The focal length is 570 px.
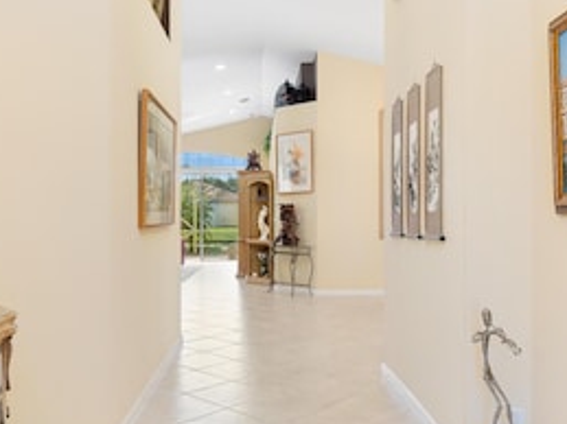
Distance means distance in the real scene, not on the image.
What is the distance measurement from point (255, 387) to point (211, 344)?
143cm

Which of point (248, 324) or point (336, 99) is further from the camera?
point (336, 99)

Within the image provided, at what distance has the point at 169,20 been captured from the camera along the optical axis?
4527mm

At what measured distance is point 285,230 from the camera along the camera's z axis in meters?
8.70

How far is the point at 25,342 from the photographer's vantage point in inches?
96.3

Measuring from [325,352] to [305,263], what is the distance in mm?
3806

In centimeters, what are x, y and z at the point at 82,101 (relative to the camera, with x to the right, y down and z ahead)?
(-95, -51, 262)

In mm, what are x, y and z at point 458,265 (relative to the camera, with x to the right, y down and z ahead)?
(794, 249, 2685)

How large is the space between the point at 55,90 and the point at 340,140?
6152mm

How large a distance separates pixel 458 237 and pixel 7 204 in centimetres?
203

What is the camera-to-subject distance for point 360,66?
847 cm

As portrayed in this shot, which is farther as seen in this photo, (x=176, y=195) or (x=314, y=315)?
(x=314, y=315)

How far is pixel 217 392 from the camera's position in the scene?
149 inches

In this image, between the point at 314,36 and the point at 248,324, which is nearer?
the point at 248,324

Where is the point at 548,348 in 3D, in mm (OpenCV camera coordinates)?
(1045, 547, 2348)

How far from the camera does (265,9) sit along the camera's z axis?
22.5ft

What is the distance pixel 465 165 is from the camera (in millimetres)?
2658

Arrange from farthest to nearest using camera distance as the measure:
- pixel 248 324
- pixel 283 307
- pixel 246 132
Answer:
pixel 246 132 > pixel 283 307 > pixel 248 324

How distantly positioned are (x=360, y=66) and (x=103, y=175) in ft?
21.0

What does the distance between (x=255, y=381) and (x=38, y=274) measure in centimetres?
205

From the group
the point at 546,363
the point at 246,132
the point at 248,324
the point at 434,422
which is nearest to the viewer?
the point at 546,363

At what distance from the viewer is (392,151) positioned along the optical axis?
408 centimetres

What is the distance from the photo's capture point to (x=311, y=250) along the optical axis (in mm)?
8461
